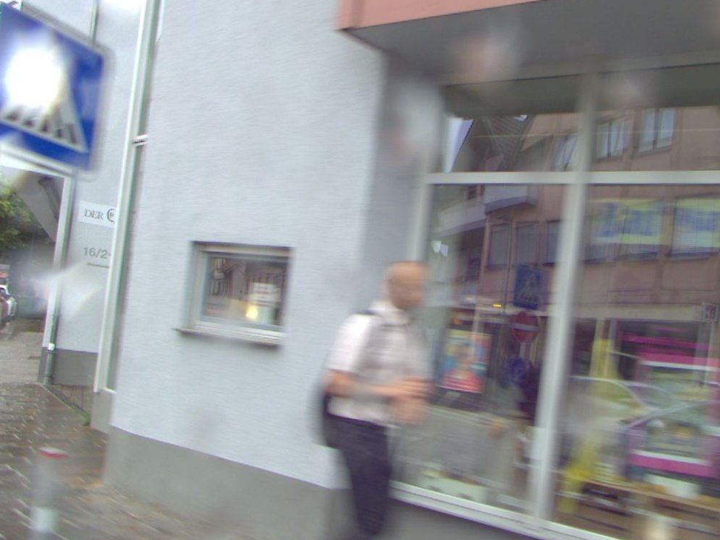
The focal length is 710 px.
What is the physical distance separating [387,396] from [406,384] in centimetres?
12

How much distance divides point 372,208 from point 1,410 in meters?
6.84

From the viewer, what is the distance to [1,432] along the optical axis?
7927 mm

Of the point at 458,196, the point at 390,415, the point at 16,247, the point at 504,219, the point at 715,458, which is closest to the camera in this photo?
the point at 390,415

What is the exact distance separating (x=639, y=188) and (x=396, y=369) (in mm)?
1970

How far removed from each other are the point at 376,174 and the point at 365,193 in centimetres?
16

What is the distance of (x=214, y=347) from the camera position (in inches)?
215

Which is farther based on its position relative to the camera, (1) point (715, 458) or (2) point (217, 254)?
(2) point (217, 254)

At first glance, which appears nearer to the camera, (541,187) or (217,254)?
(541,187)

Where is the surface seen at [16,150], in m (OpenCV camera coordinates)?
(-1.92, -0.63, 4.18)

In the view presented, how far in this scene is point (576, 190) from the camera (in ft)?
14.6

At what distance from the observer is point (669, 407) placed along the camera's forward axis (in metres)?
4.32

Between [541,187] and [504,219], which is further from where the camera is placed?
[504,219]

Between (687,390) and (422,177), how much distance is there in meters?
2.26

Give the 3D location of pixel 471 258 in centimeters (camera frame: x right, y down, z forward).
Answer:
(134, -12, 849)

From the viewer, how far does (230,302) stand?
5779mm

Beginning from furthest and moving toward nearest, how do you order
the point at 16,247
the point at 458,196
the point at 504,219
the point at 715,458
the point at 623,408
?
the point at 16,247, the point at 504,219, the point at 458,196, the point at 623,408, the point at 715,458

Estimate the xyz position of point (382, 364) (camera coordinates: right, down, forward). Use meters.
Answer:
(0.11, 0.45, 3.48)

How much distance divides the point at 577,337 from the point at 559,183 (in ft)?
3.14

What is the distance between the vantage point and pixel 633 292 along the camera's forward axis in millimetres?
6990

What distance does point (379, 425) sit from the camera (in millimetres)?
3473

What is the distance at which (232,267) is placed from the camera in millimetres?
6510

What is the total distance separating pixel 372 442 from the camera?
3421 mm
